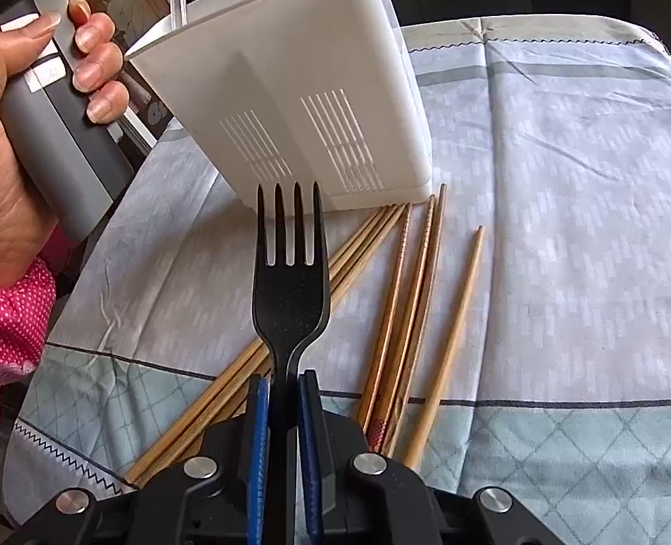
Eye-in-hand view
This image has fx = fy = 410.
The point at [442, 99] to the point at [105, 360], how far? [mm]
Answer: 348
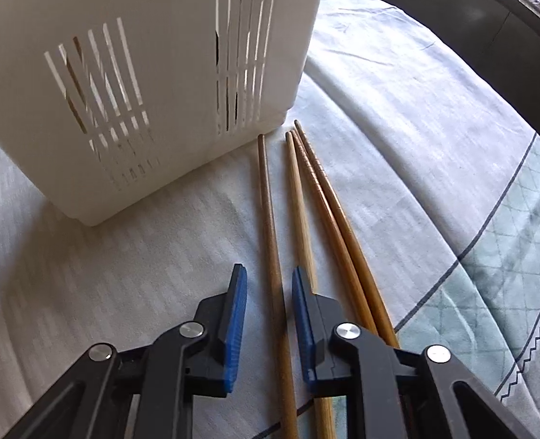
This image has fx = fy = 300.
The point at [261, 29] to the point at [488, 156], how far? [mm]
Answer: 204
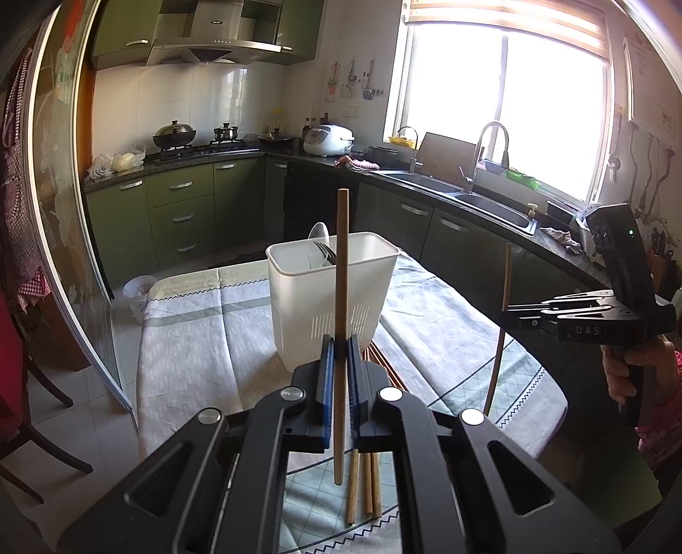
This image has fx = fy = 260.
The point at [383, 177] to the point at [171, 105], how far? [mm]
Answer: 1727
